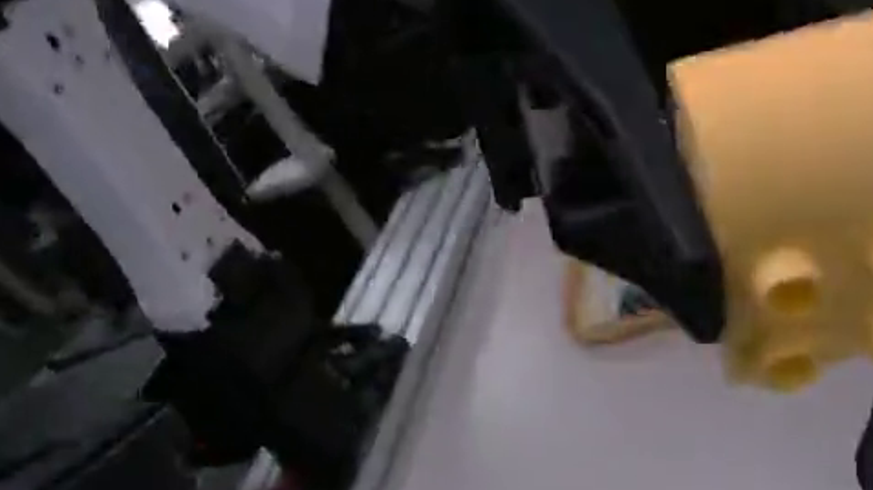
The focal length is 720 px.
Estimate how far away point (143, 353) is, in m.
0.478
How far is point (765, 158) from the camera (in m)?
0.087
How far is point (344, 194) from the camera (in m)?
1.305
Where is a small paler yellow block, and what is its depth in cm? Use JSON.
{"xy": [826, 154], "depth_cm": 8.7}
